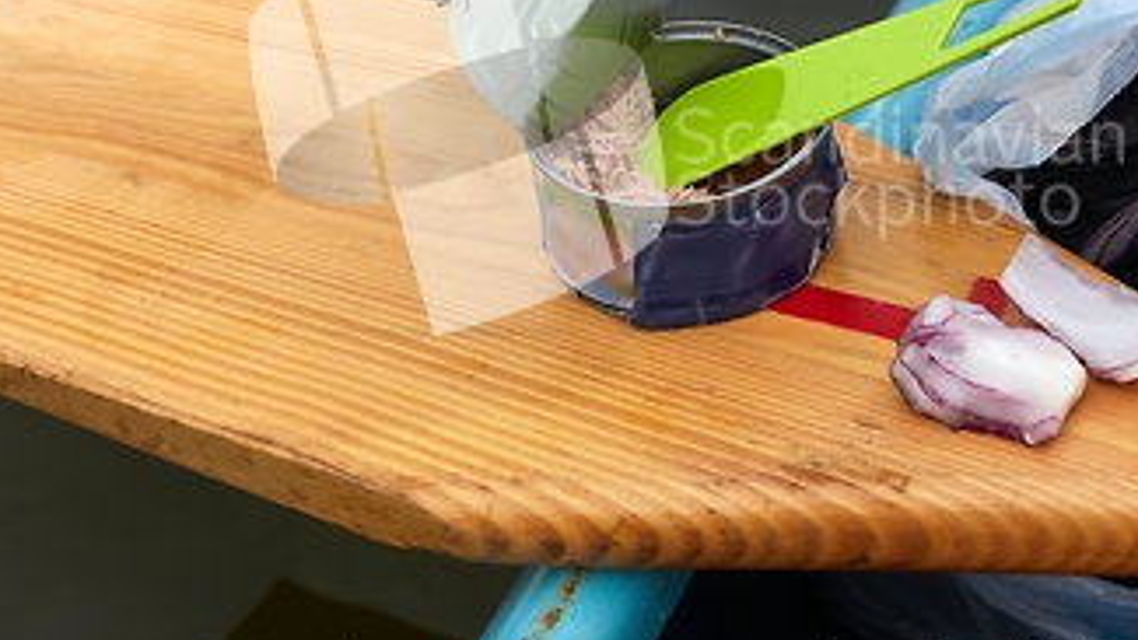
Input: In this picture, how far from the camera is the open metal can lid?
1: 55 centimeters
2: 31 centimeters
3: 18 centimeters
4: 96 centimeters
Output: 1
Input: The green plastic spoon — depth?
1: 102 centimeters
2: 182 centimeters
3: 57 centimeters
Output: 3
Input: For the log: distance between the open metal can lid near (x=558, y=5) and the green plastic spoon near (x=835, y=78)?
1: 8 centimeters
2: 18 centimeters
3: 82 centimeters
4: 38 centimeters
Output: 1
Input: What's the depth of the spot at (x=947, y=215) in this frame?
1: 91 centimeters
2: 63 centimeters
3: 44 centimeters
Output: 2
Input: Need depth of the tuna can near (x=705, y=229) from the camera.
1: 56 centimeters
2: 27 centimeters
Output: 1
